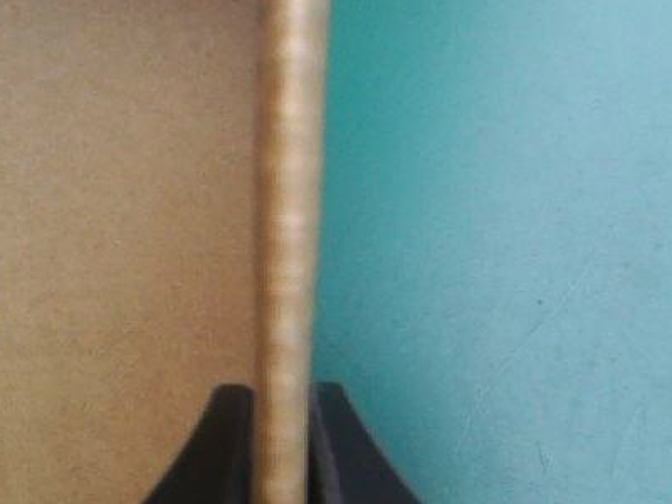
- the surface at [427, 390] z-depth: 30.3 centimetres.
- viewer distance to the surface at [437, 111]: 35.1 centimetres.
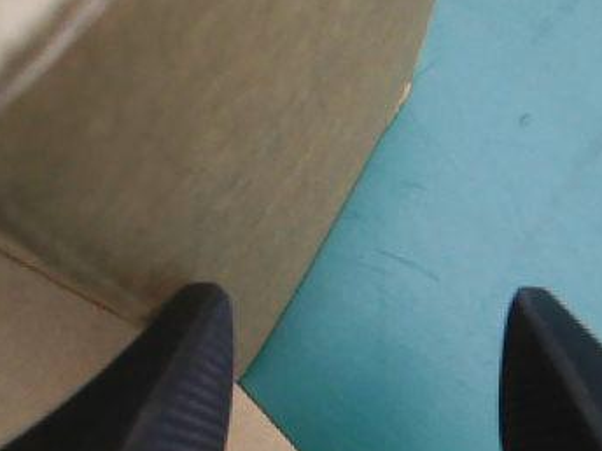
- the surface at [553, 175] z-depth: 23.9 centimetres.
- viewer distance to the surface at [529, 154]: 24.0 centimetres.
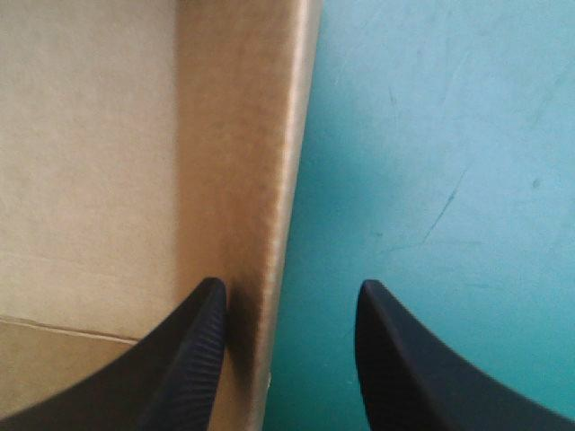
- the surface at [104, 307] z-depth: 21.4 centimetres.
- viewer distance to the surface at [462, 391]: 7.0 centimetres.
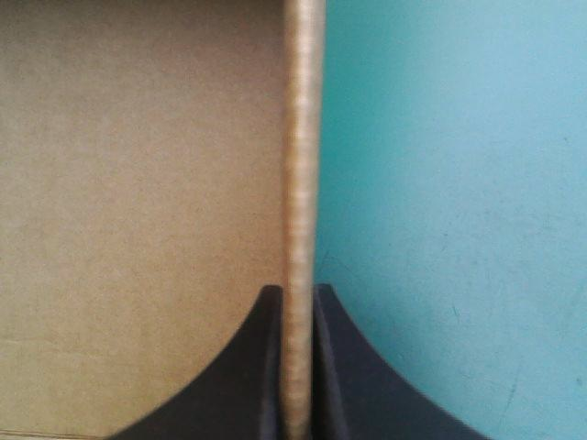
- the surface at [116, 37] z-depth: 16.5 centimetres.
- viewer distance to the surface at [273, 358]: 8.5 centimetres.
